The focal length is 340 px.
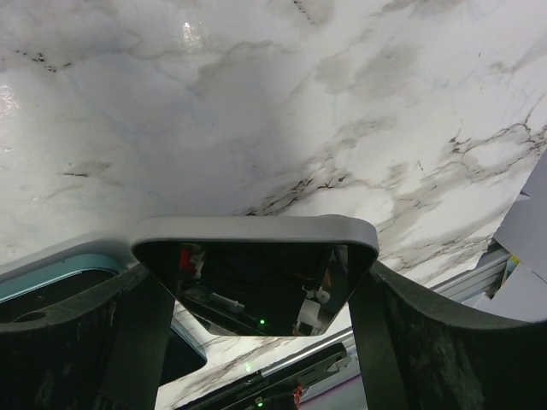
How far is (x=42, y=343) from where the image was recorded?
0.201 feet

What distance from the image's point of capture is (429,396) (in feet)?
0.225

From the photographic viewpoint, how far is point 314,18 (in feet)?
0.339

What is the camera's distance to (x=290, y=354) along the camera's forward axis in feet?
1.012

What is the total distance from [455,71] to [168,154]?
0.404 ft

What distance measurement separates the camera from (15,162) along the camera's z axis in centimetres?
9.9

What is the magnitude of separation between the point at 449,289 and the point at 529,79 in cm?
25.6

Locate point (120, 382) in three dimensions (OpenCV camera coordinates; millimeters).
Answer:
(-42, 48, 90)

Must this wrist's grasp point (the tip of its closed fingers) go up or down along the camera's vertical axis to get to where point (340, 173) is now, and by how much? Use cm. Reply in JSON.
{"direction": "up", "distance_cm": 3.5}

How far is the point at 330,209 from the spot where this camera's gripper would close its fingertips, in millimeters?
48

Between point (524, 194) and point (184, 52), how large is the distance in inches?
13.04

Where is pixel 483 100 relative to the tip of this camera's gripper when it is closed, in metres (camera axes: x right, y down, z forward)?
(0.107, -0.072, 0.013)

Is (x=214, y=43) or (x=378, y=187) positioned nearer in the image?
(x=214, y=43)

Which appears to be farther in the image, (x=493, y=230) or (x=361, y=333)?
(x=493, y=230)

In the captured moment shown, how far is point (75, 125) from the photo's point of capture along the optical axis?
0.098 meters

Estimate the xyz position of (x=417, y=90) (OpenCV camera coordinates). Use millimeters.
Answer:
(60, -49, 141)

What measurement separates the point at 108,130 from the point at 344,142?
0.092 metres

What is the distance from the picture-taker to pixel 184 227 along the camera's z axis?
3.68 inches

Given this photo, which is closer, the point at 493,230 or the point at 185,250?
the point at 185,250

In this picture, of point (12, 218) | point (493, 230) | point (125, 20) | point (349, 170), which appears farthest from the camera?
point (493, 230)

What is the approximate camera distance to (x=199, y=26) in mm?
92

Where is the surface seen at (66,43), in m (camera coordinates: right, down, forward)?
(-0.053, -0.041, 0.084)

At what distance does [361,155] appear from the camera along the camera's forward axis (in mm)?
156

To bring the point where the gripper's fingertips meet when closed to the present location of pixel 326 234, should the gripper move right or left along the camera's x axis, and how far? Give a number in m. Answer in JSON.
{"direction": "right", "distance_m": 0.020}

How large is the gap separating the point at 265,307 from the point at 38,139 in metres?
0.097

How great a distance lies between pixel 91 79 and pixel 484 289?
471mm

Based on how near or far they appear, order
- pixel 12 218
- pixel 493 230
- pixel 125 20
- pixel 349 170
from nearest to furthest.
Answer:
1. pixel 125 20
2. pixel 12 218
3. pixel 349 170
4. pixel 493 230
